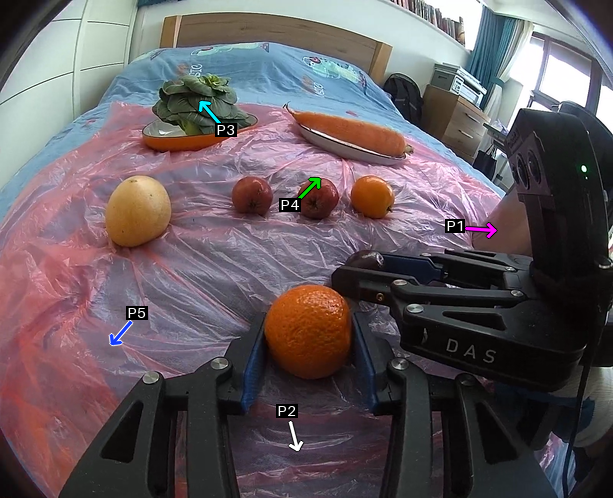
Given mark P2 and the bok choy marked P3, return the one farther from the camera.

the bok choy marked P3

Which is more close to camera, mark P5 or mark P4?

mark P5

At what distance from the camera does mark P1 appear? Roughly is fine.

21 centimeters

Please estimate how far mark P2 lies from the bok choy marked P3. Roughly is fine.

34 centimeters

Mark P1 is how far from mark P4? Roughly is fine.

21 centimeters

